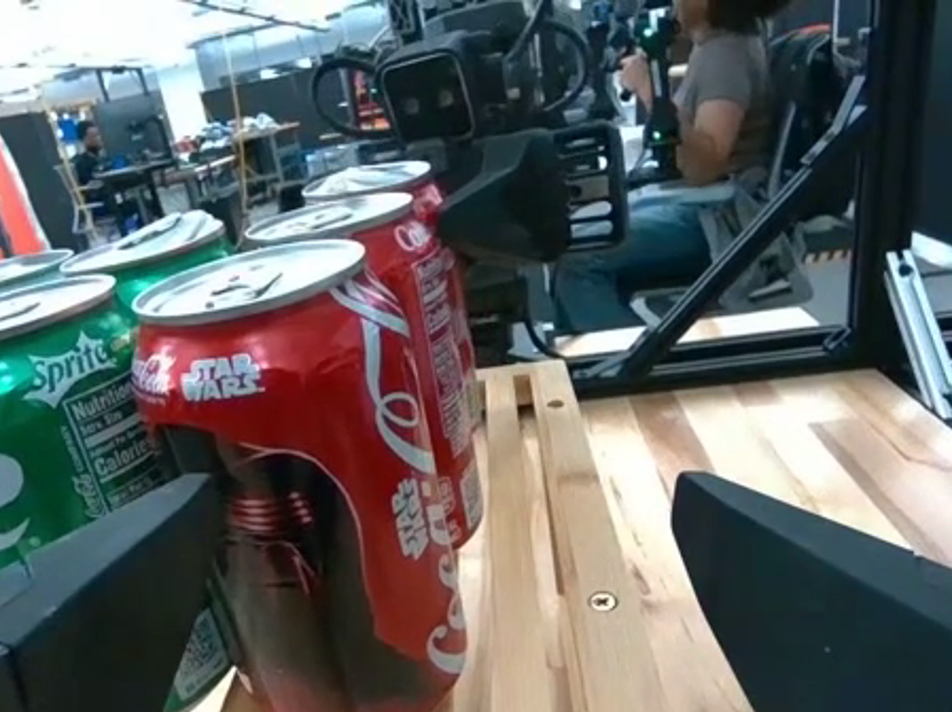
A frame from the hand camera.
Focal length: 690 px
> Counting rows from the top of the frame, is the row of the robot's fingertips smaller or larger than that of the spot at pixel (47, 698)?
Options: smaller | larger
smaller
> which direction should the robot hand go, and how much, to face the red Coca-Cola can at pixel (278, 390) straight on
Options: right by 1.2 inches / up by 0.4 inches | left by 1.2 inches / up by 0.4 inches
left by 1.2 inches / up by 0.4 inches
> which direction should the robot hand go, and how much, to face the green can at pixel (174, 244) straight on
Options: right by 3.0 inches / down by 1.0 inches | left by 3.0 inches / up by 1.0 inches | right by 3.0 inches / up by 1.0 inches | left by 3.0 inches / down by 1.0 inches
left by 3.0 inches / up by 1.0 inches
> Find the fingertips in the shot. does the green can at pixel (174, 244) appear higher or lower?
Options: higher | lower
higher
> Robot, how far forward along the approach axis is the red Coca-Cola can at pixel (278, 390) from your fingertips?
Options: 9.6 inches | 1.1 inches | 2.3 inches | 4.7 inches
1.1 inches
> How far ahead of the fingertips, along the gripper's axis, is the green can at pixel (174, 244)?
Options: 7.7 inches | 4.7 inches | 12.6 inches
4.7 inches
